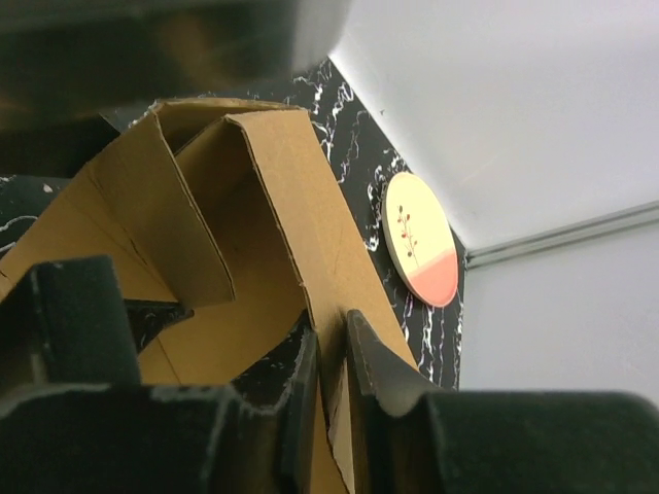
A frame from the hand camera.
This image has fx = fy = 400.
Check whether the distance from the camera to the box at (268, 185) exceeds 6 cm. Yes.
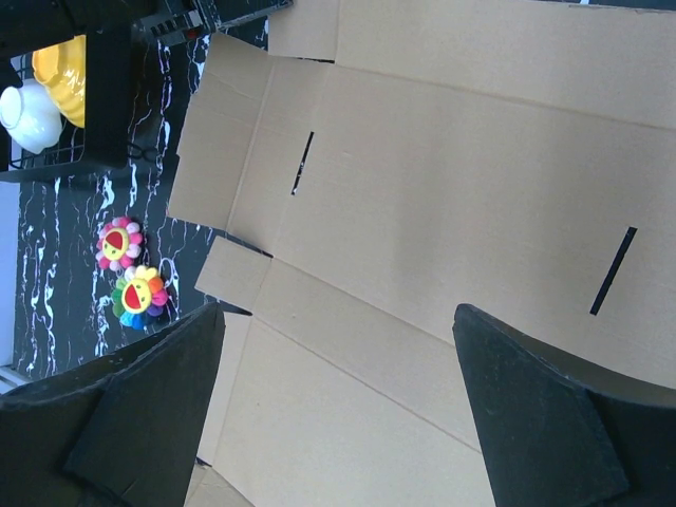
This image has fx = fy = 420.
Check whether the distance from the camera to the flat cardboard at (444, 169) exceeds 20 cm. Yes.
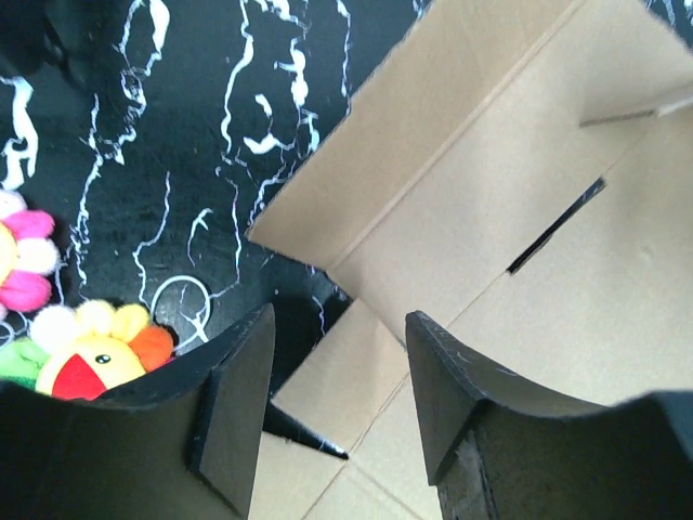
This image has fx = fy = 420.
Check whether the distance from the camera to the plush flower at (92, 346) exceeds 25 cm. No.
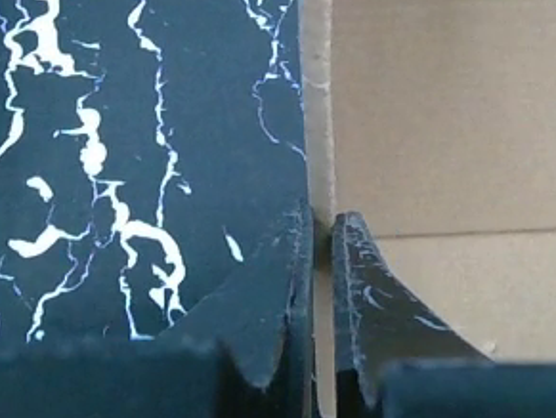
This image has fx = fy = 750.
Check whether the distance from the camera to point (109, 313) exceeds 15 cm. Yes.
